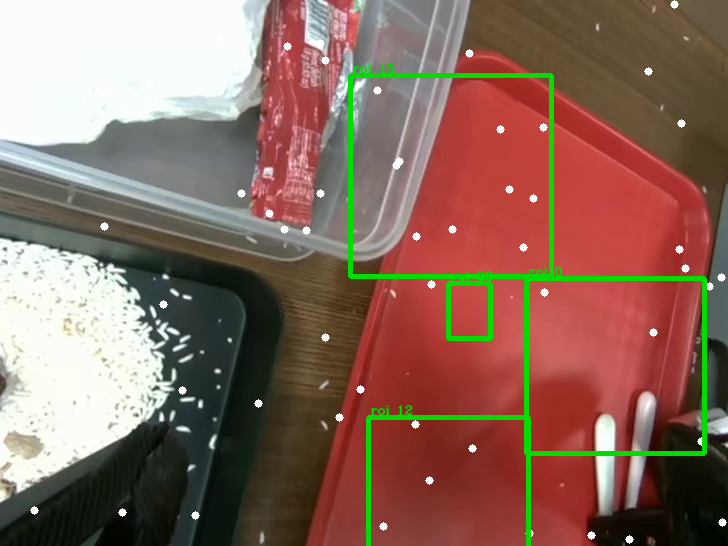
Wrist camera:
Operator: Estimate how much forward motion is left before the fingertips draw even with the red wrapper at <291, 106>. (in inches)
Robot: 7.4
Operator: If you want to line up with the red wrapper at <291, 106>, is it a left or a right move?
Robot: left
